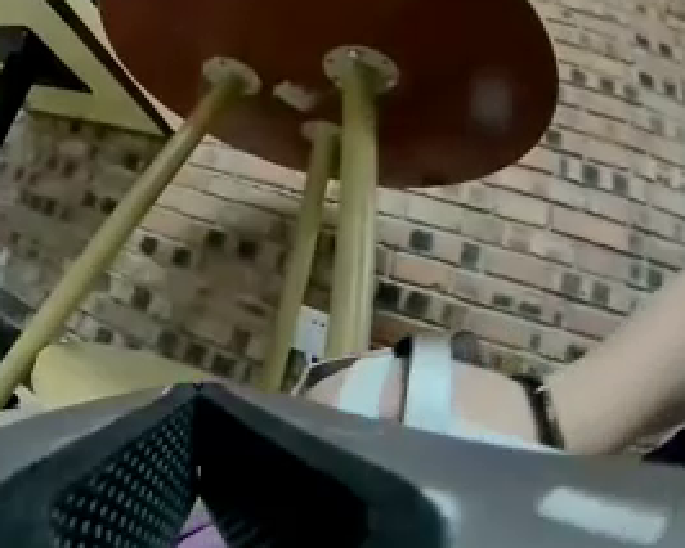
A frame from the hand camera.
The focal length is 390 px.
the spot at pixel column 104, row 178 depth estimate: 81 centimeters.
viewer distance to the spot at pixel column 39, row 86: 64 centimeters.
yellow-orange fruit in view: False.
